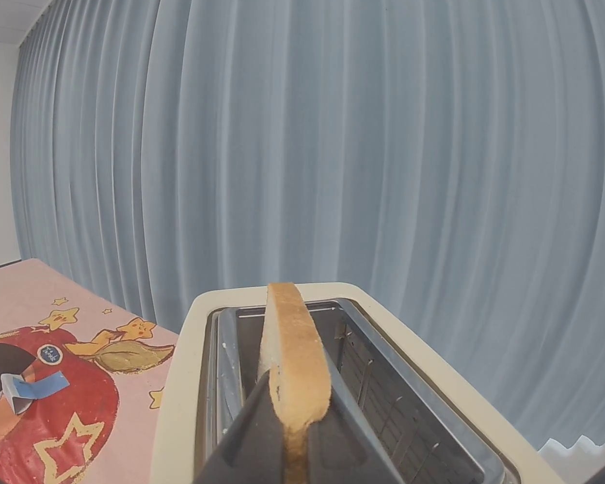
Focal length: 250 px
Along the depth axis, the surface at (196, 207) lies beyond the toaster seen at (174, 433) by 84.0 centimeters.
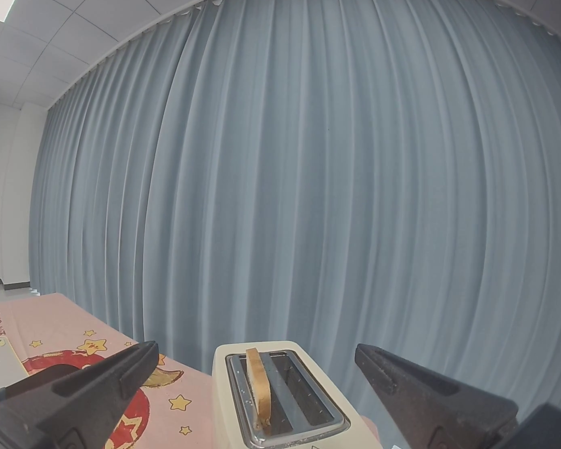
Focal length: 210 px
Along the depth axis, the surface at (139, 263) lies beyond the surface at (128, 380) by 97.3 centimeters.
